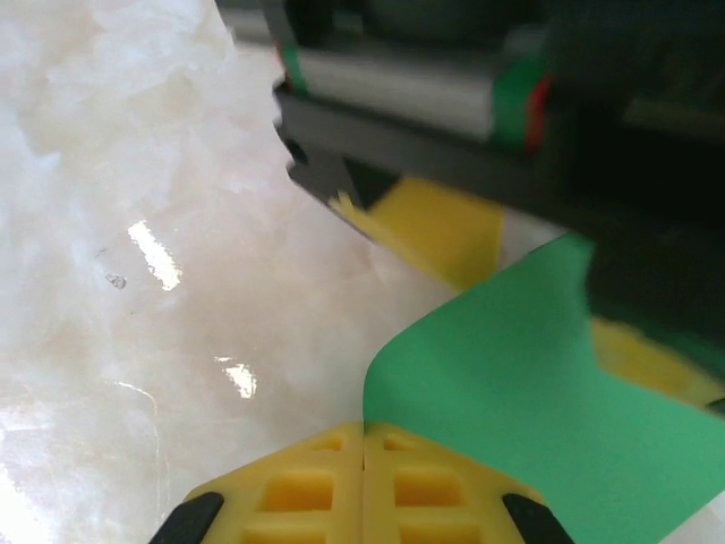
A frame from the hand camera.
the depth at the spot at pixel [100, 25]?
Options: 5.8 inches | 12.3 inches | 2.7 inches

5.8 inches

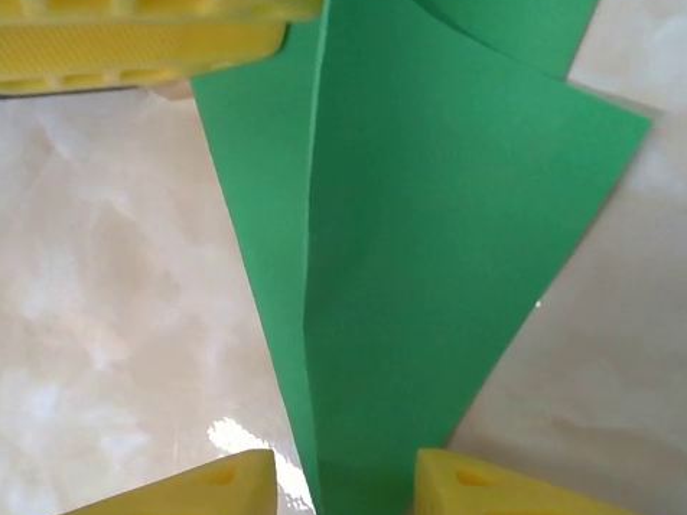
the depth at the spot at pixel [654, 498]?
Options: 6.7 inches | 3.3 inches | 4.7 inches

3.3 inches

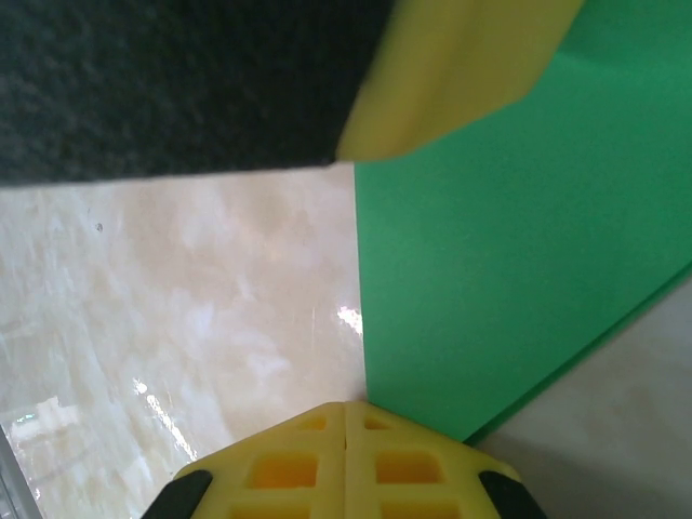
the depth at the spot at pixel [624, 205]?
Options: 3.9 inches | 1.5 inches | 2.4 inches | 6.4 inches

2.4 inches

